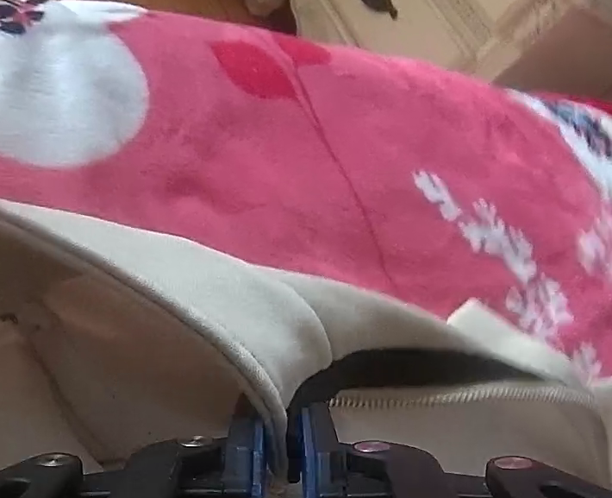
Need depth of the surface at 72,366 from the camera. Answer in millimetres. 162 millimetres
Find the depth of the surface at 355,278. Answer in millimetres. 295 millimetres
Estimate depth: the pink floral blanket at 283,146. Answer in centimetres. 32 centimetres
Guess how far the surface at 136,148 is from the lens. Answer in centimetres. 26 centimetres
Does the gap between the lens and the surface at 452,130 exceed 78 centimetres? no
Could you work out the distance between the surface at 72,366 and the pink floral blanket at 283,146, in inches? 7 inches
